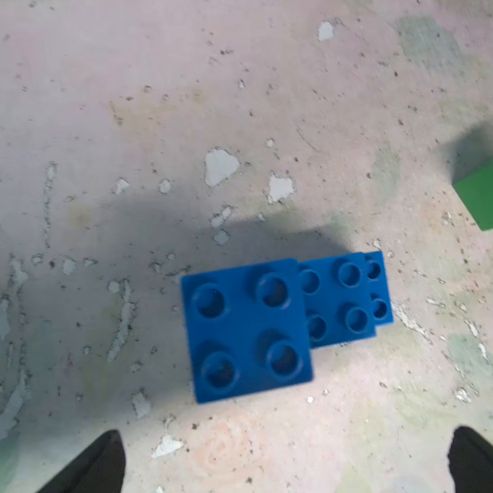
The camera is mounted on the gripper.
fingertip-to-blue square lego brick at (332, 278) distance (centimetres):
5.3
